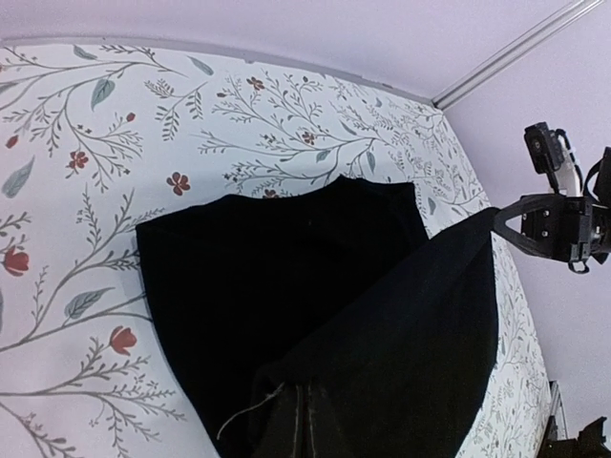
Is it the case that point column 33, row 364 is closer to the camera than point column 118, row 16? Yes
Is it the case that point column 56, row 373 is closer to the camera than point column 407, row 110? Yes
Does point column 115, row 74 lie beyond 0.1 m of the camera? Yes
What's the camera's distance to point column 141, row 100 (m)? Just the number. 0.213
how far away is point column 202, row 218 from the camera in this shot
In m, please. Just the number. 0.200
